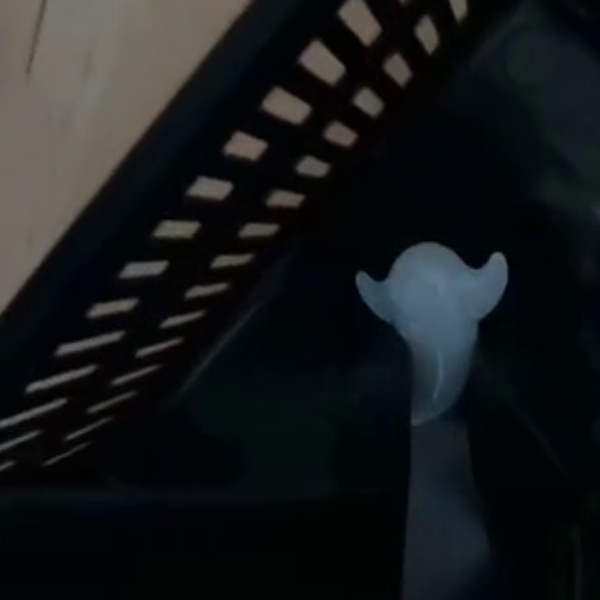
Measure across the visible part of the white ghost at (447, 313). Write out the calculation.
True size ≈ 2.2 cm
Opposite edges: (418, 243), (470, 368)
Size in the image = √((470 - 418)² + (368 - 243)²) = 135 px
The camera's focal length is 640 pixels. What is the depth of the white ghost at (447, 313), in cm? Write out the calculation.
Depth = focal length · true size / size in the image = 640 · 2.2 / 135 = 10.4 cm
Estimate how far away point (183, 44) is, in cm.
11.8
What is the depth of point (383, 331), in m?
0.104
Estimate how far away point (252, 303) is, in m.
0.118
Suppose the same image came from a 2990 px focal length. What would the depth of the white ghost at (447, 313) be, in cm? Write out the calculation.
Depth = focal length · true size / size in the image = 2990 · 2.2 / 135 = 48.7 cm
